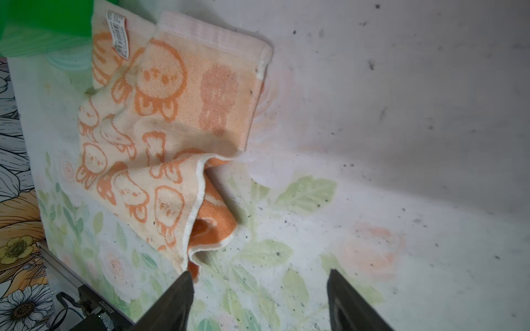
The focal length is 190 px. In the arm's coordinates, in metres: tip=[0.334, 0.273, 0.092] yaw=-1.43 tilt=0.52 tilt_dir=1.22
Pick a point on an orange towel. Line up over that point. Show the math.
Orange towel: pixel (164, 122)
Spot straight below the gripper: (298, 217)
Offset right in the image ≈ -0.141 m
Offset up in the image ≈ 0.076 m
Image right, in the arm's axes = (cos(yaw), sin(yaw)) = (cos(-1.43), sin(-1.43)) = (0.140, -0.990)
Image up, in the arm's axes = (-sin(yaw), cos(yaw)) = (0.990, 0.140)
Move = offset right × image right + offset up × image up = -0.141 × (0.140, -0.990) + 0.076 × (0.990, 0.140) = (0.056, 0.150) m
New position = tip + move = (0.334, 0.273) + (0.056, 0.150) = (0.390, 0.423) m
Length of the move = √(0.056² + 0.150²) = 0.160 m
Lined up to begin with (within 0.02 m)? 0.160 ≥ 0.02, so no
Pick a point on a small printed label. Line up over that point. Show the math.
Small printed label: pixel (114, 18)
Spot straight below the gripper: (298, 217)
Offset right in the image ≈ -0.181 m
Offset up in the image ≈ 0.167 m
Image right, in the arm's axes = (cos(yaw), sin(yaw)) = (cos(-1.43), sin(-1.43)) = (0.140, -0.990)
Image up, in the arm's axes = (-sin(yaw), cos(yaw)) = (0.990, 0.140)
Move = offset right × image right + offset up × image up = -0.181 × (0.140, -0.990) + 0.167 × (0.990, 0.140) = (0.140, 0.203) m
New position = tip + move = (0.334, 0.273) + (0.140, 0.203) = (0.474, 0.476) m
Length of the move = √(0.140² + 0.203²) = 0.247 m
Lined up to begin with (within 0.02 m)? 0.247 ≥ 0.02, so no
